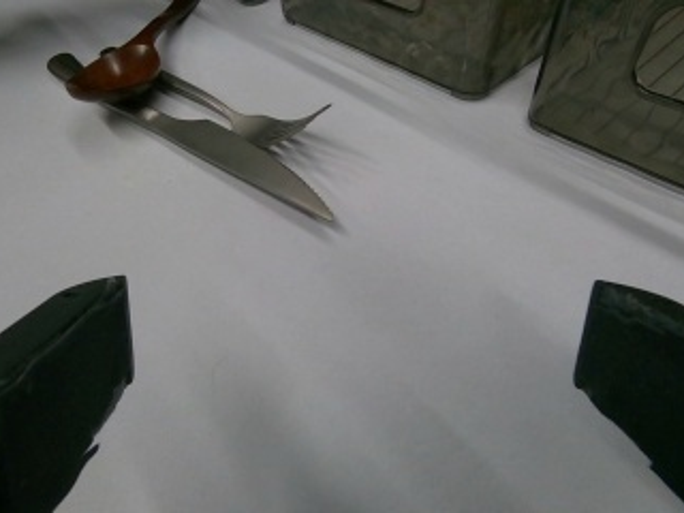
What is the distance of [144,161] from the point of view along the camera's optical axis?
0.694 ft

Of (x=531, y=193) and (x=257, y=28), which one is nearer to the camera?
(x=531, y=193)

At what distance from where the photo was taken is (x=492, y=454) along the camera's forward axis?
124 mm

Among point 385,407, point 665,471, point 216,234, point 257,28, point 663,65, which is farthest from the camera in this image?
point 257,28

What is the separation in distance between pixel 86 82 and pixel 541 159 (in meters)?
0.219

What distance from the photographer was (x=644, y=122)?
180mm

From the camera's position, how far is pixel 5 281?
0.172 meters

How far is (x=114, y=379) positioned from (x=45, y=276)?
128 mm

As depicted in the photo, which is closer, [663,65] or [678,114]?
[678,114]

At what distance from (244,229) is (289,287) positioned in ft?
0.113

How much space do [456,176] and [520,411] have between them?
0.095 meters

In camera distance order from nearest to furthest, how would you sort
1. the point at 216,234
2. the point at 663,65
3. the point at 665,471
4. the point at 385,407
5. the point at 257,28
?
the point at 665,471 < the point at 385,407 < the point at 216,234 < the point at 663,65 < the point at 257,28

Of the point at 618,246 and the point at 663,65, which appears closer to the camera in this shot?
the point at 618,246

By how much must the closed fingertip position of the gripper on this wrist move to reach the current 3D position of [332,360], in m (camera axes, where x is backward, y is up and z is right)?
(-0.031, -0.026, -0.003)

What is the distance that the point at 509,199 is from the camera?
18.0 cm

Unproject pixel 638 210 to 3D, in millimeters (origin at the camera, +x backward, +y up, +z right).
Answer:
(-172, 16, 104)

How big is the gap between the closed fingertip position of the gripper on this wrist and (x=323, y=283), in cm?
5.0

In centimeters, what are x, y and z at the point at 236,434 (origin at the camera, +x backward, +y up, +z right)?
(-13.1, -5.1, -3.0)

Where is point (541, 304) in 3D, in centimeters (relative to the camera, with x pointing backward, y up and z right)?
(-15.1, -1.5, 6.2)

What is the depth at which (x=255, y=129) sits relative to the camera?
21.6 cm

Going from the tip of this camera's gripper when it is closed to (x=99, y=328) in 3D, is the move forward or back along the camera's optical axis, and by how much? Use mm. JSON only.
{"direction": "back", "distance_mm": 45}

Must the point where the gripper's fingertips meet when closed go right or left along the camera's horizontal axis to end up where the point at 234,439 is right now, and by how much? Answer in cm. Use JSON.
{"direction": "left", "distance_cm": 3.1}

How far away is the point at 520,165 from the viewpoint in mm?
190

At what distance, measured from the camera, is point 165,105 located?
0.239 metres

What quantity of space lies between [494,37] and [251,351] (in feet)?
0.550

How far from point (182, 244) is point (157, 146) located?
68 millimetres

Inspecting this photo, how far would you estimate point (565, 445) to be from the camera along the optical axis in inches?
4.90
